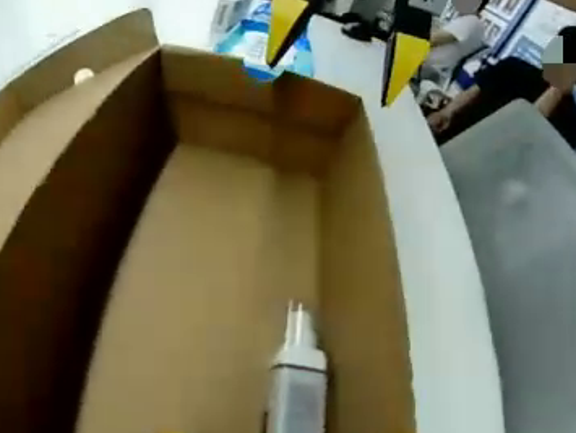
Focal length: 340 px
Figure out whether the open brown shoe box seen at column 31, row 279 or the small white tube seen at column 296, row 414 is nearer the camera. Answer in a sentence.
In this photo, of the small white tube seen at column 296, row 414 and the open brown shoe box seen at column 31, row 279, the one closer to the camera is the open brown shoe box.

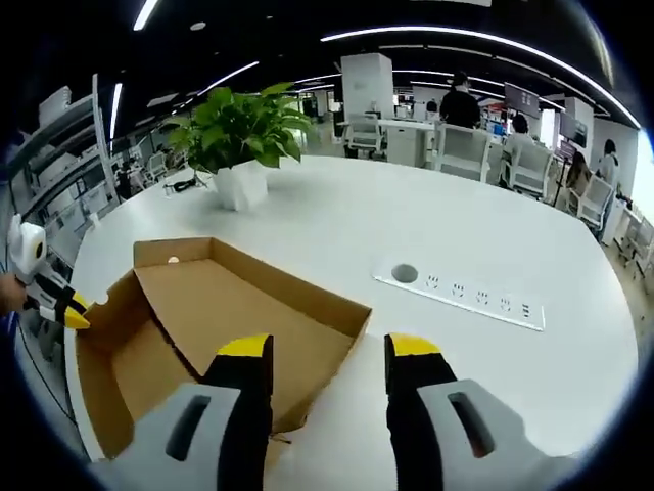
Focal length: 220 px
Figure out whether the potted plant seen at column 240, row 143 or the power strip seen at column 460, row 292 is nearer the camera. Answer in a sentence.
In this photo, of the power strip seen at column 460, row 292 and the potted plant seen at column 240, row 143, the one closer to the camera is the power strip.

